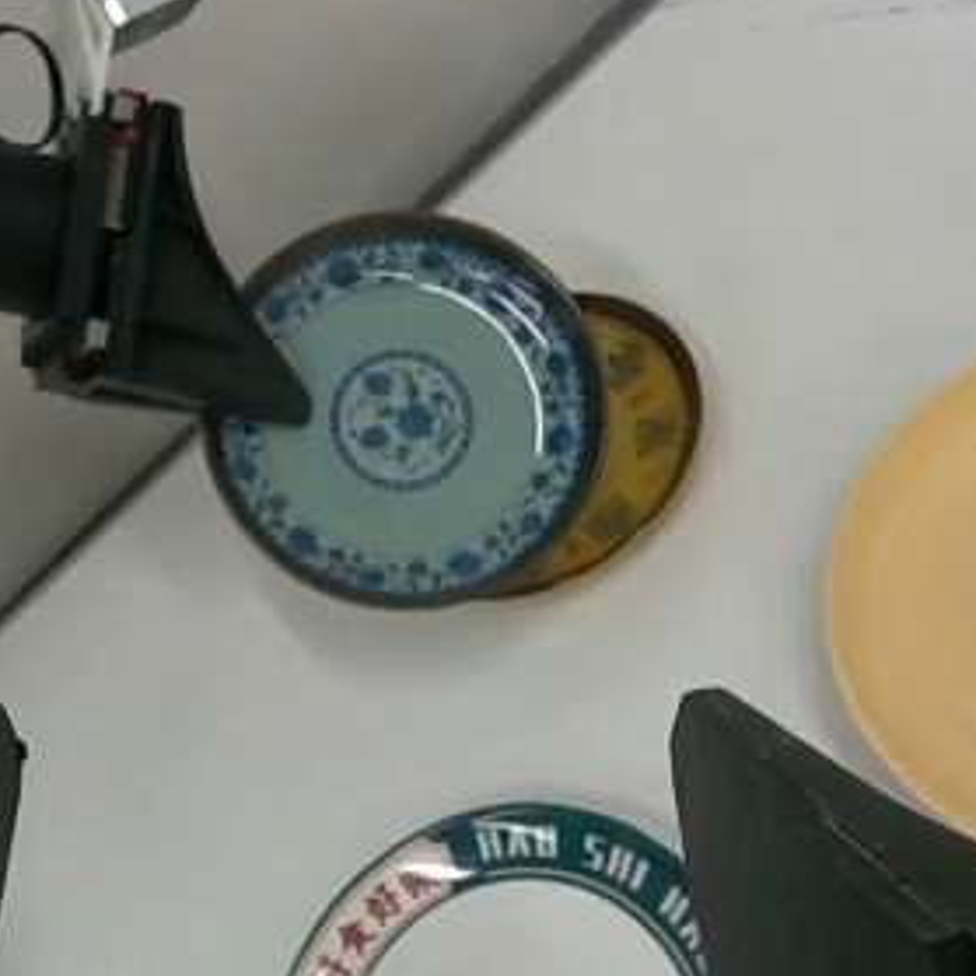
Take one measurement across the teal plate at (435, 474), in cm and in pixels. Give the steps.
Physical size ≈ 14.3 cm
Opposite edges: (360, 598), (464, 221)
Size in pixels = √((464 - 360)² + (598 - 221)²) = 391 px
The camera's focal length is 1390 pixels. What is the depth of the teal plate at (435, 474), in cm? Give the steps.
Distance = focal length × physical size / size in pixels = 1390 × 14.3 / 391 = 50.8 cm
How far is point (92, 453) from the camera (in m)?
0.760
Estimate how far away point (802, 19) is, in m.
0.637
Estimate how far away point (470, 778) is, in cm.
52.0
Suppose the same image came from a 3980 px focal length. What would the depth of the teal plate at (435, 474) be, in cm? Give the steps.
Distance = focal length × physical size / size in pixels = 3980 × 14.3 / 391 = 145.6 cm
